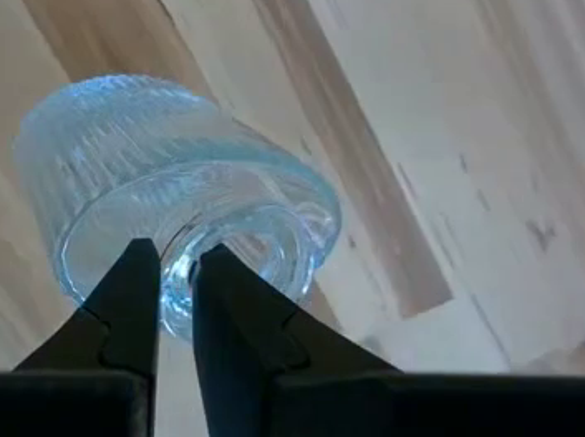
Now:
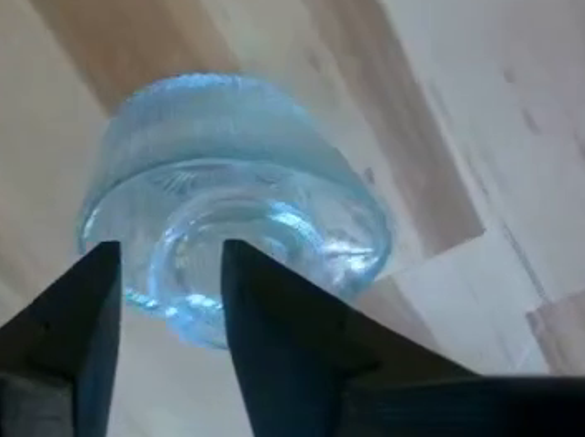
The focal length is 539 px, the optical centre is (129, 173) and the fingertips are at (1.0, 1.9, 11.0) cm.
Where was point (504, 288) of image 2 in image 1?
[472, 350]
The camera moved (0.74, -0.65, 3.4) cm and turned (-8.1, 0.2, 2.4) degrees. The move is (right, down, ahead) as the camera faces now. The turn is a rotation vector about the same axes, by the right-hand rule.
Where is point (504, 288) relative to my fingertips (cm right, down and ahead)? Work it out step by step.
Same point in image 1: (472, 350)
Lens distortion: small
With the camera's turn undone = (472, 350) rotated by (8.1, -0.2, -2.4) degrees = (463, 255)
Shift in x = 463 − 504 = -41 px
Pixels from centre = 463 − 129 = 334 px
Depth = (focal length × move right − pixels from centre × move ahead) / shift = (539 × 0.74 − 334 × 3.4) / (-41) = (398.86 − 1135.6) / (-41) = -736.74 / (-41) = 18.0 cm
Right of the camera ≈ 12.7 cm
Down from the camera ≈ 3.9 cm
From the fingertips = (right, down, depth) − fingertips = (12.7, 3.9, 18.0) − (1.0, 1.9, 11.0) = (11.7, 2.0, 7.0) cm
If I closed now, would that point be between the fingertips? no
